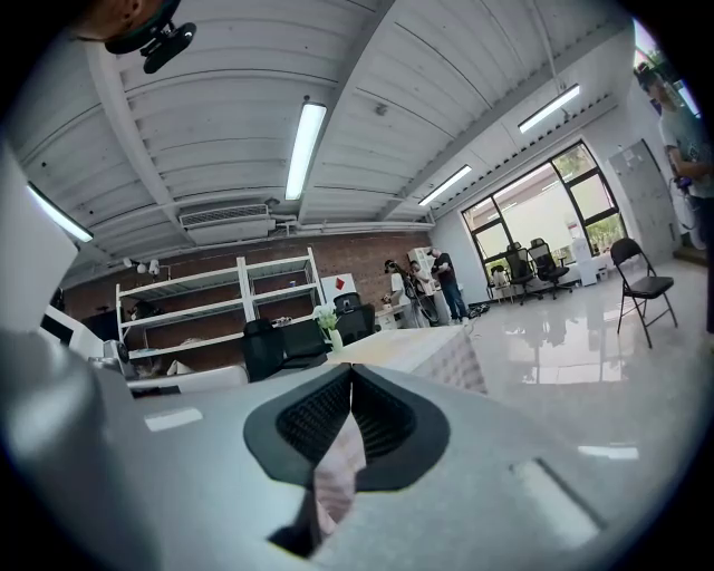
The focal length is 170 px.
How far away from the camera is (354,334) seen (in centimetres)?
173.8

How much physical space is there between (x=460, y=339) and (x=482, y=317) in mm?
3116

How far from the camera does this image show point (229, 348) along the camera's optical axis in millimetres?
2127

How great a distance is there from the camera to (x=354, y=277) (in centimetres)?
337.7

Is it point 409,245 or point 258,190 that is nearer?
point 258,190

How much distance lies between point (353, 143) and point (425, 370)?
239.3cm

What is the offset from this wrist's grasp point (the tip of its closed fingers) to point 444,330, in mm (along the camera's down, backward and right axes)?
(178, -610, 437)

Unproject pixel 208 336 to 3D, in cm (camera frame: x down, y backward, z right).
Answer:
(85.1, -207.1, -223.9)

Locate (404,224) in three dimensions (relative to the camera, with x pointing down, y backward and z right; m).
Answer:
(-1.345, -3.790, 1.223)

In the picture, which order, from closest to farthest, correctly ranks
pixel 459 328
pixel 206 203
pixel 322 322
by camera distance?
pixel 459 328, pixel 322 322, pixel 206 203

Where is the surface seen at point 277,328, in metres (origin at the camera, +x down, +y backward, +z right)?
(0.504, -1.681, -0.806)

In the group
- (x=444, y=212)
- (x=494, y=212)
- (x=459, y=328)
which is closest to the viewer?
(x=459, y=328)

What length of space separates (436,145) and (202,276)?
376.8cm

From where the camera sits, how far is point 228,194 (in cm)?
172.7

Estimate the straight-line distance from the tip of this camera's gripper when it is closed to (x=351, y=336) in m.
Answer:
1.716

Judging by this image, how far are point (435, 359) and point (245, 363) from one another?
1.797 meters

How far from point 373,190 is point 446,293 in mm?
2421

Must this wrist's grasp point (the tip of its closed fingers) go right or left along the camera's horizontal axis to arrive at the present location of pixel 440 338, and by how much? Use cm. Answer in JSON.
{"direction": "right", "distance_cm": 37.2}

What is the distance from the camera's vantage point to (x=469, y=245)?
3.835m

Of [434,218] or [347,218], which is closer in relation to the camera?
[347,218]

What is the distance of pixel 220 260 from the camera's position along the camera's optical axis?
7.896 ft

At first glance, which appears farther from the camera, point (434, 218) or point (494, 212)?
point (434, 218)

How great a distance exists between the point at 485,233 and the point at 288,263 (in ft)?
15.209

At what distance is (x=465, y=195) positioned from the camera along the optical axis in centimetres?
345.3

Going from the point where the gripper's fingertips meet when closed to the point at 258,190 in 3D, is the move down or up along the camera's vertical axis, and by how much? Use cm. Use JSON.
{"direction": "up", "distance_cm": 125.5}

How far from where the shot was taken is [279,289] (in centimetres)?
270.3

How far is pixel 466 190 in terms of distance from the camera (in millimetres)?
3382
